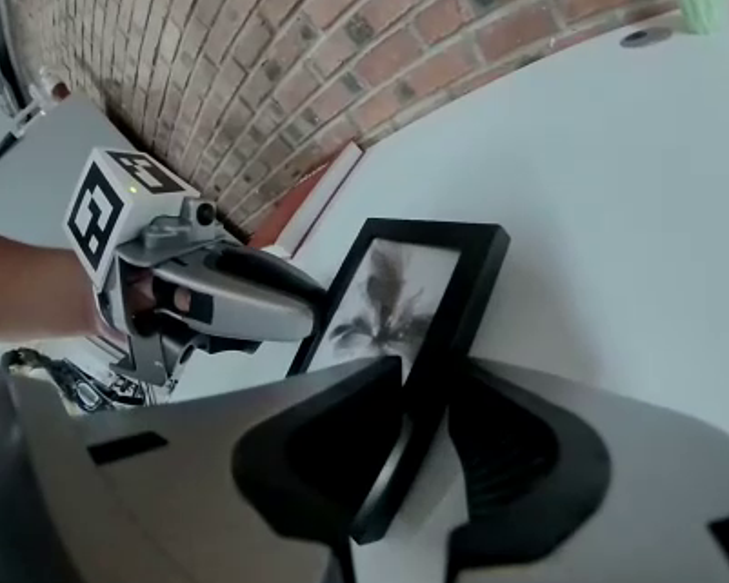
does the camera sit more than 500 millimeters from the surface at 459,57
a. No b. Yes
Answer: a
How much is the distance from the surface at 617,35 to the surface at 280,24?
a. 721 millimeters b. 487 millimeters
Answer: b
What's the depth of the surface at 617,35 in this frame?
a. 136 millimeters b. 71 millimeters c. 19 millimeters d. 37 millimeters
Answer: a
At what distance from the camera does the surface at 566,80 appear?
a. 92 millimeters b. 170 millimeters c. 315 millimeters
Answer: b
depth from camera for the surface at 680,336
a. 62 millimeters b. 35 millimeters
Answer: a
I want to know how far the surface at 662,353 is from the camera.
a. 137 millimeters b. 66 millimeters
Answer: b
